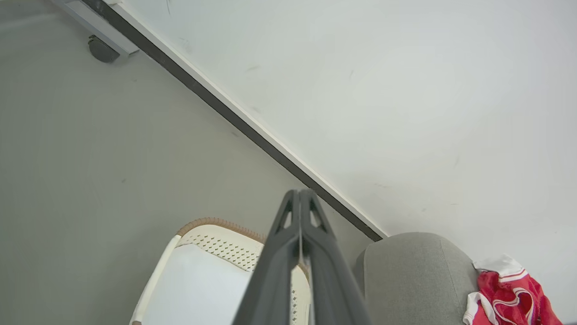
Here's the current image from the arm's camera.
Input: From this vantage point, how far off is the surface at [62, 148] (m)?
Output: I'd estimate 0.441 meters.
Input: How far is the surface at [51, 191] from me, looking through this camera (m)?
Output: 0.396 meters, roughly.
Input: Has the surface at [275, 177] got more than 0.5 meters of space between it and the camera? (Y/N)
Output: Y
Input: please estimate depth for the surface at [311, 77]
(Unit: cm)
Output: Depth: 66.1 centimeters.
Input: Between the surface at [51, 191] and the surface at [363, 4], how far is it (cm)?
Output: Close to 71.6 centimeters.
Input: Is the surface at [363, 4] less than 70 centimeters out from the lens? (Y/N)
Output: Y
